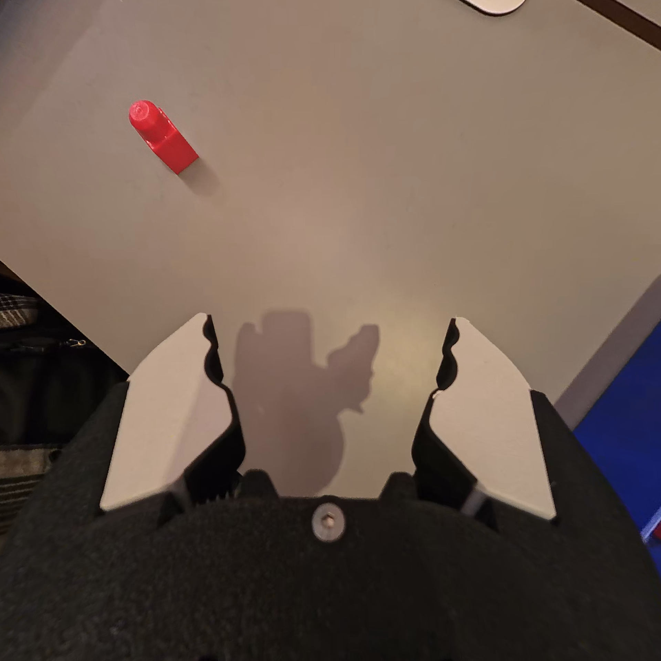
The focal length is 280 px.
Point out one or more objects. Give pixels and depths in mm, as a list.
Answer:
- beige table (357, 161): 286 mm
- red single-stud block (161, 137): 259 mm

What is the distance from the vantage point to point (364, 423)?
0.272 metres

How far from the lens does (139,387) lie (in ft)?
0.266

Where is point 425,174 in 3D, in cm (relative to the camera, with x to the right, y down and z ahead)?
(9.6, -15.8, 28.1)

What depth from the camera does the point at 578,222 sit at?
0.267 metres

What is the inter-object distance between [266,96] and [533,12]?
0.283 meters

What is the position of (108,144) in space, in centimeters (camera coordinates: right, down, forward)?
(-24.6, -20.6, 30.7)

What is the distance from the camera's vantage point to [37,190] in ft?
1.020

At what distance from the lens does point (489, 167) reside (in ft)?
0.906

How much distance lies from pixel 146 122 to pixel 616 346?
0.472 metres

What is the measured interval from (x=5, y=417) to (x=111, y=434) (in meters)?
0.474

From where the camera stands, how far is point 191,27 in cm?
30.7

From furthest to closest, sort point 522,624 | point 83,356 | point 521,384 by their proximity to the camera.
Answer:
point 83,356, point 521,384, point 522,624

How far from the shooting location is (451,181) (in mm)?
278

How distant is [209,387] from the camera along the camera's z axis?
0.081 meters

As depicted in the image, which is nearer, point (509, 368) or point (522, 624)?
point (522, 624)

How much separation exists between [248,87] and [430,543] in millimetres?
404

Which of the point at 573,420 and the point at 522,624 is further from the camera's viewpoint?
the point at 573,420
